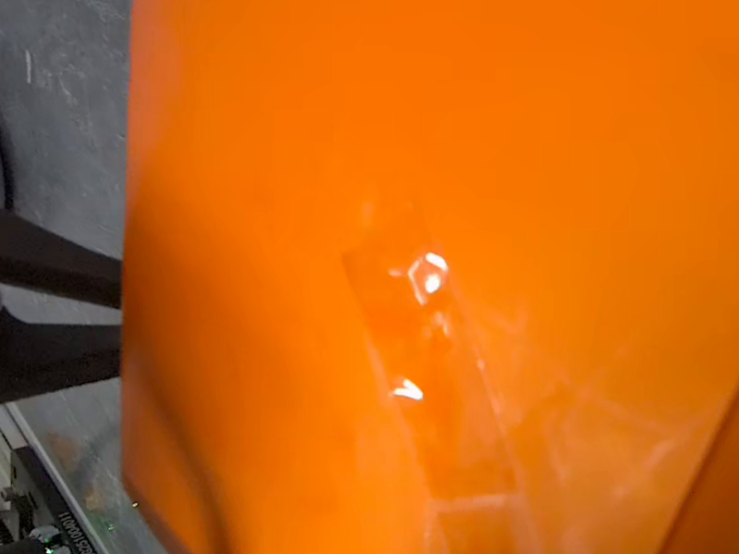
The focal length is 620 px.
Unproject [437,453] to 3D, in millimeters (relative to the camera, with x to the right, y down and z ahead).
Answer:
(9, 21, 78)

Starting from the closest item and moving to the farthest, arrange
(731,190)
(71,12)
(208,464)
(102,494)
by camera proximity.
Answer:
(731,190) < (208,464) < (71,12) < (102,494)

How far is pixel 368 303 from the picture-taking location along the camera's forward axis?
8.3 centimetres

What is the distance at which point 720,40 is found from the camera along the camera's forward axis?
0.043 m

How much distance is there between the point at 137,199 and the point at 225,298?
0.115 feet

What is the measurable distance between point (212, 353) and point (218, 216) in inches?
0.97

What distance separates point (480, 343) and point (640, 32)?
0.034 metres

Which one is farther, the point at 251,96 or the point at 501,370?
the point at 251,96

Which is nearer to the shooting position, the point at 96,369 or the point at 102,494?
the point at 96,369

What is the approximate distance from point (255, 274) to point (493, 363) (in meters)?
0.047

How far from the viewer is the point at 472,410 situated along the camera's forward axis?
0.072m

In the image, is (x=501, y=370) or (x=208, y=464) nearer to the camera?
(x=501, y=370)

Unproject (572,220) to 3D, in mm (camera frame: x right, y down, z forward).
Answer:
(19, -5, 55)

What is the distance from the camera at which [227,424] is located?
0.121 m

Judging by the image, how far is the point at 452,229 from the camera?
0.068 m

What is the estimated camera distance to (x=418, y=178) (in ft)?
0.231

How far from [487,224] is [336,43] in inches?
1.13

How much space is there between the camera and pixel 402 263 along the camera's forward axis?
7.5cm

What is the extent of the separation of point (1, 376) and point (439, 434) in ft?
0.500

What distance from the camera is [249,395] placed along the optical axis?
113 millimetres

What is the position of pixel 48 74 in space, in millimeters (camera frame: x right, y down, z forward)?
(-166, -102, 416)

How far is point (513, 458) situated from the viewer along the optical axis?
0.224ft

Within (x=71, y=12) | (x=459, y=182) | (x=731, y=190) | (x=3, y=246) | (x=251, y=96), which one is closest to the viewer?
(x=731, y=190)
